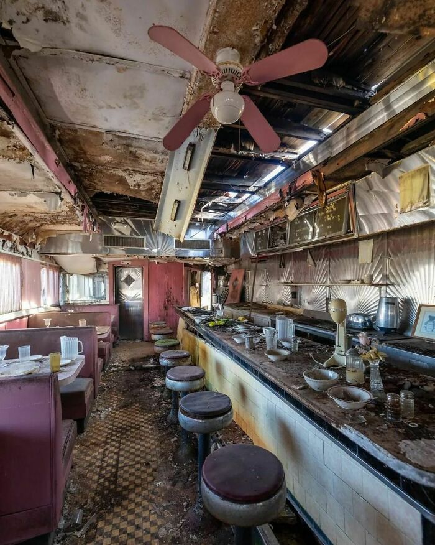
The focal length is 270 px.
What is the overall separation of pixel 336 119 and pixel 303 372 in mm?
2565

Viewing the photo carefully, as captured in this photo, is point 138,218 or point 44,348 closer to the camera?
point 44,348

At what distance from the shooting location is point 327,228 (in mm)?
3811

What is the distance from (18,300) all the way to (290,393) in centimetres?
541

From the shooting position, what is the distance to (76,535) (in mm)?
1917

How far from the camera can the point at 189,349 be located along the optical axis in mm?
5402

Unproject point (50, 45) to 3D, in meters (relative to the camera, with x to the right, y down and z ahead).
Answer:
(-1.05, -1.43, 1.68)

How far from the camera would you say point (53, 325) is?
19.3 ft

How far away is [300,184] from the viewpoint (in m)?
3.35

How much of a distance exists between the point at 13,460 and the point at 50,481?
30 cm

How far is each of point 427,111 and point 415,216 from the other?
96 centimetres

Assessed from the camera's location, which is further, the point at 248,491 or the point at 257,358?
the point at 257,358

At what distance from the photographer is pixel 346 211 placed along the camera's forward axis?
3.46 m

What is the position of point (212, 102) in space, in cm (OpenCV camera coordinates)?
(-3, -104, 163)

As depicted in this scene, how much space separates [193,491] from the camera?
2301 millimetres

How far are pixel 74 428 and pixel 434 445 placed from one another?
2.88 metres

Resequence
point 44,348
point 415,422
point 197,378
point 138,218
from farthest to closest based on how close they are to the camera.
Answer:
1. point 138,218
2. point 44,348
3. point 197,378
4. point 415,422

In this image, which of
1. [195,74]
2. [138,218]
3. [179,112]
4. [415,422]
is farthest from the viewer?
[138,218]

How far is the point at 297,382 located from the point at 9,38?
9.44 ft

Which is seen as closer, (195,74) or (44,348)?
(195,74)

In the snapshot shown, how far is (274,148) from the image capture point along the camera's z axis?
2.21 metres

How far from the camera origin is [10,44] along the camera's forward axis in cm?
170

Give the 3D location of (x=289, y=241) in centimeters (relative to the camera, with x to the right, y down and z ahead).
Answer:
(128, -56, 477)
